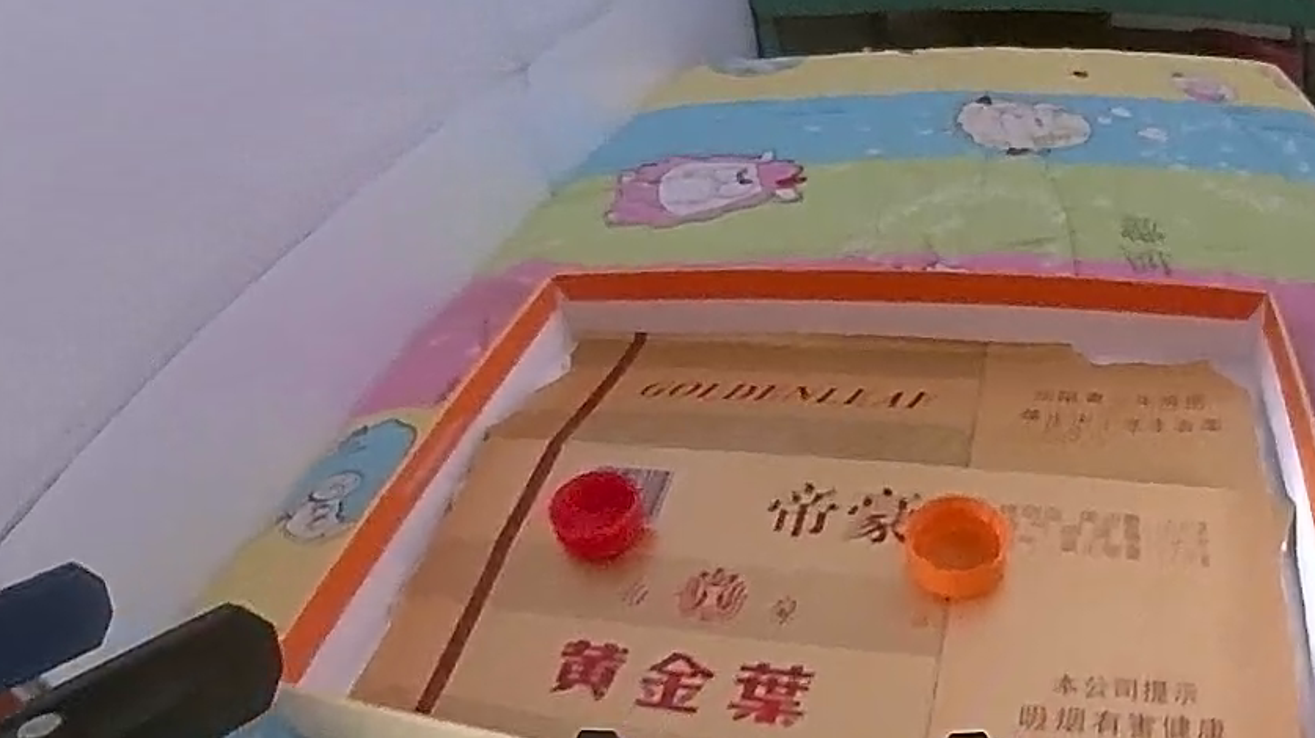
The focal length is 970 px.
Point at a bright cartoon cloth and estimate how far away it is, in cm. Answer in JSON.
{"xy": [1139, 187], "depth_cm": 48.8}
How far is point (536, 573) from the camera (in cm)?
31.0
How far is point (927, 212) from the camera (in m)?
0.482
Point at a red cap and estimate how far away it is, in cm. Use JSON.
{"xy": [600, 512], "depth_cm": 32.0}
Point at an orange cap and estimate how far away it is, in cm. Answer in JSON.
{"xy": [954, 548], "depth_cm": 29.2}
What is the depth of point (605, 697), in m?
0.273
